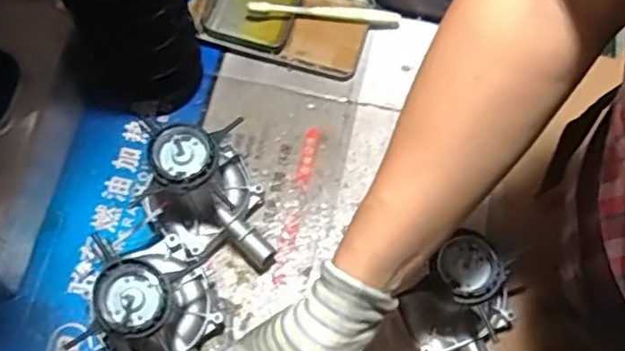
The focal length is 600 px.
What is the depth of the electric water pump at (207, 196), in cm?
56.8
